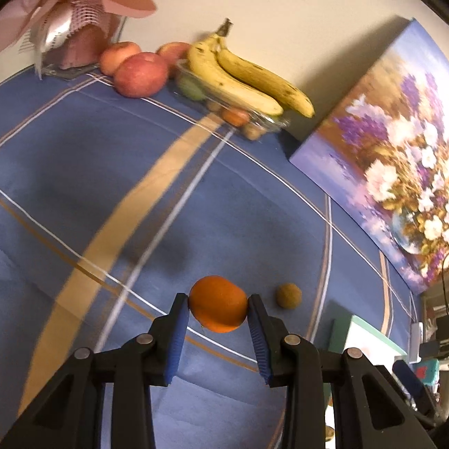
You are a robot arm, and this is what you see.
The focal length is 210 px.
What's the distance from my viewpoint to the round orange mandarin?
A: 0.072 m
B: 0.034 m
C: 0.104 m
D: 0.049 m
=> C
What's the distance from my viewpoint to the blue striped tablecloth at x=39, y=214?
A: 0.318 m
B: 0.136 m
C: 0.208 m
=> B
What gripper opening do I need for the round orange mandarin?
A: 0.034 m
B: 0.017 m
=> A
